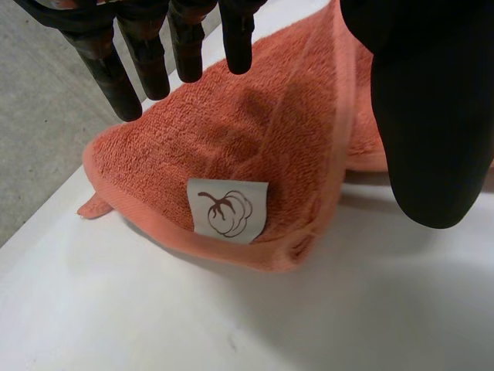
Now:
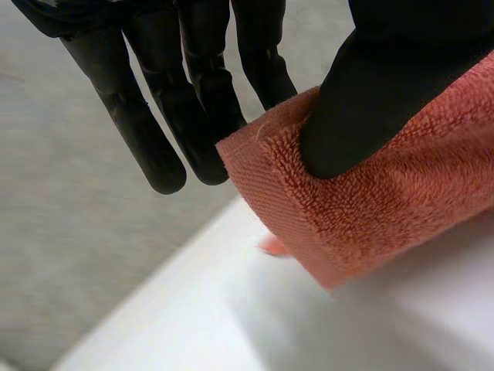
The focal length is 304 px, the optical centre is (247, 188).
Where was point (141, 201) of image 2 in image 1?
out of view
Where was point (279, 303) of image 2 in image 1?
[84, 262]
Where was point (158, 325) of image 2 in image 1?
out of view
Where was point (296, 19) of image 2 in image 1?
out of view
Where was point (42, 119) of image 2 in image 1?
out of view
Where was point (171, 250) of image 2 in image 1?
out of view
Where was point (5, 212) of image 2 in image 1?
out of view
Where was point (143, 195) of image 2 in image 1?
out of view
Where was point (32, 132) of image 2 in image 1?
out of view
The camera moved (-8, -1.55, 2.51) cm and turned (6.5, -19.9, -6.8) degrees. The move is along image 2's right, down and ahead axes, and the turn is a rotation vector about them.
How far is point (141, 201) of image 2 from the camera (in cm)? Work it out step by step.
Same point in image 1: out of view, so can't triangulate
Depth: about 52.9 cm
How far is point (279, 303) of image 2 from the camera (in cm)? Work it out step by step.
Same point in image 1: (84, 262)
Lens distortion: small
Without the rotation = (84, 262) rotated by (-6.5, 19.9, 6.8) degrees = (191, 277)
Parallax in x = 191 - 279 = -88 px
Pixels from centre = 191 - 247 = -56 px
Depth = (focal length * move right - pixels from centre * move ahead) / parallax = (304 * (-8) - (-56) * 2.51) / (-88) = (-2432 - (-140.56)) / (-88) = -2291.44 / (-88) = 26.0 cm
